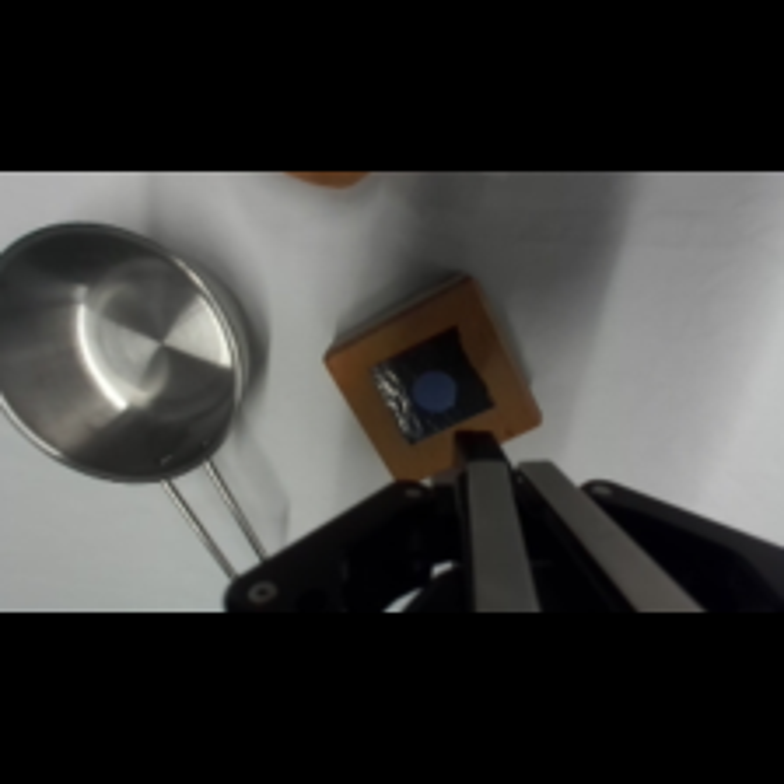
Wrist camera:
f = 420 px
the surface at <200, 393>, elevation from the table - 0 millimetres.
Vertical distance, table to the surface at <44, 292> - 24 millimetres.
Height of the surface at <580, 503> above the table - 170 millimetres.
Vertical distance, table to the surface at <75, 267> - 20 millimetres.
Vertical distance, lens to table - 257 millimetres.
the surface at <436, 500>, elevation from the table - 157 millimetres.
